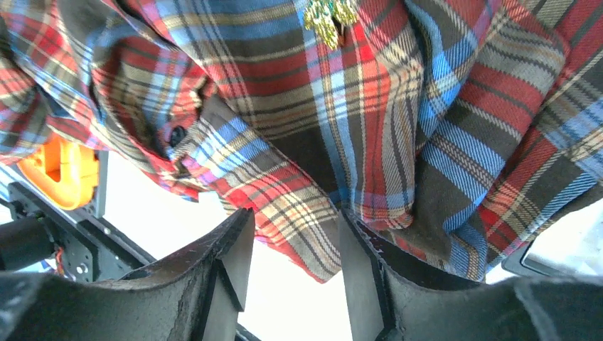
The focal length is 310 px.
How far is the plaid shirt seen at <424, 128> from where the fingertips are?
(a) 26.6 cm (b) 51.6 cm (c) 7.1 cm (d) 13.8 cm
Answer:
c
